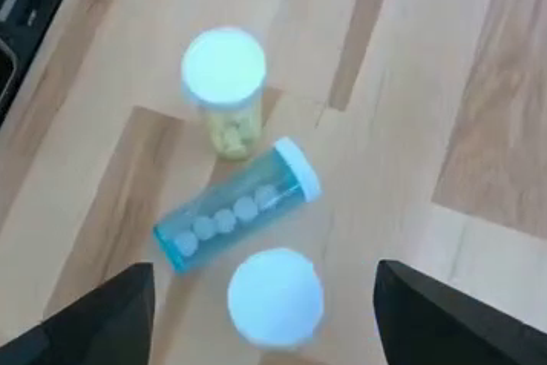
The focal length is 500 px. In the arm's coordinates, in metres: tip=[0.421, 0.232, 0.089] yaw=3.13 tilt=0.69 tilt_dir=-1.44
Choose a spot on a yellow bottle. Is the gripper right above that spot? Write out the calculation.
Yellow bottle: pixel (222, 65)
Going straight down, the gripper lands at: (269, 296)
Gap right in the image ~ -0.013 m
Gap up in the image ~ 0.070 m
Image right, in the arm's axes = (cos(yaw), sin(yaw)) = (cos(3.13), sin(3.13)) = (-1.000, 0.012)
Image up, in the arm's axes = (-sin(yaw), cos(yaw)) = (-0.012, -1.000)
Move = gap right * image right + gap up * image up = -0.013 * (-1.000, 0.012) + 0.070 * (-0.012, -1.000) = (0.012, -0.070) m
Target = tip + move = (0.421, 0.232) + (0.012, -0.070) = (0.433, 0.162) m
Distance to move = sqrt(0.012**2 + (-0.070)**2) = 0.071 m
Lined up (within 0.02 m)? 0.071 >= 0.02, so no
